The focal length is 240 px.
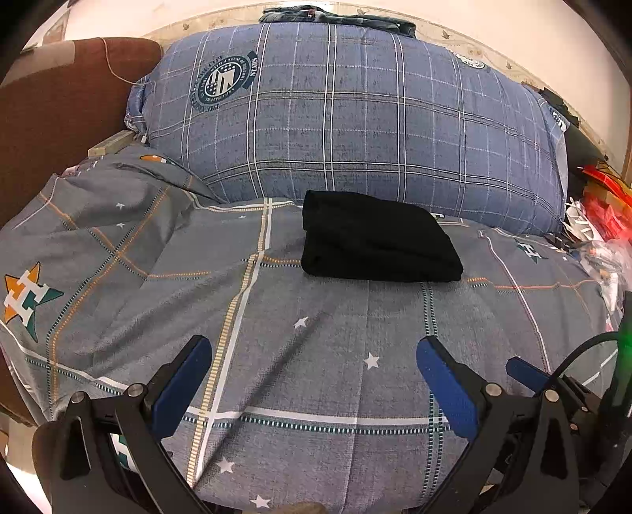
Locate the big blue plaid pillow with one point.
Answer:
(355, 118)

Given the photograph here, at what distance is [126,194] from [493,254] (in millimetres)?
661

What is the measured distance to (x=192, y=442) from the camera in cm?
15.2

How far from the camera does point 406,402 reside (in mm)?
191

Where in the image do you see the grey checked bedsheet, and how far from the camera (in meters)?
(316, 336), 0.240 meters

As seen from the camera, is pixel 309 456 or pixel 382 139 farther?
pixel 382 139

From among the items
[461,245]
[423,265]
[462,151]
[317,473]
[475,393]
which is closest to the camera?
[475,393]

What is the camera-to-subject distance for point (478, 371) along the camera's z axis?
0.201m

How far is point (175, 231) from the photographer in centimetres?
39.1

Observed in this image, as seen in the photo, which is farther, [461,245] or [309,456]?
[461,245]

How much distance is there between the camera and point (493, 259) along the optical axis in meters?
0.359

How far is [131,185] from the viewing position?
319 mm

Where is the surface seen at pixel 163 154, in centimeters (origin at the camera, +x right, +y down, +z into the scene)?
(-34.7, -25.4, 43.8)

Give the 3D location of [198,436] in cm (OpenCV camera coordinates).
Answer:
(-10.2, 15.1, 15.6)

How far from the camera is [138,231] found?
31.1 centimetres

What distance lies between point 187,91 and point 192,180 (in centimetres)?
22.7

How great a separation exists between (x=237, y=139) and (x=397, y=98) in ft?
1.160

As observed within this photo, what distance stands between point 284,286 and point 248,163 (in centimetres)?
31.3

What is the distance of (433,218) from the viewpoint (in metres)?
0.357
